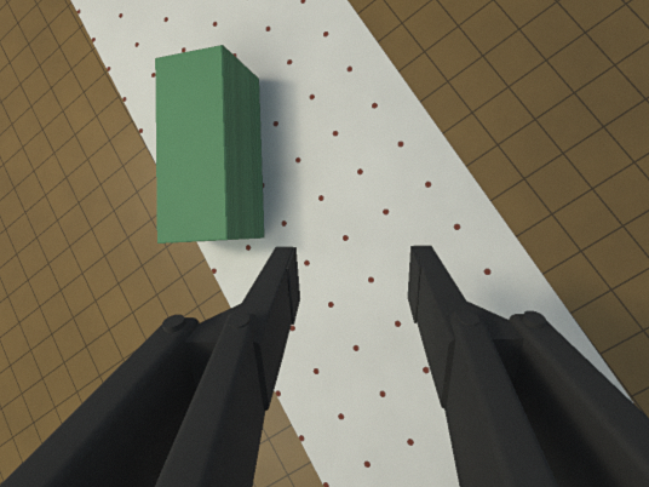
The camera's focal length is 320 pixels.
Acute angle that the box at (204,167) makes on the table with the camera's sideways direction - 87°
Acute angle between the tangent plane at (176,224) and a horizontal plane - 0°
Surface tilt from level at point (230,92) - 90°
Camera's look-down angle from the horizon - 72°
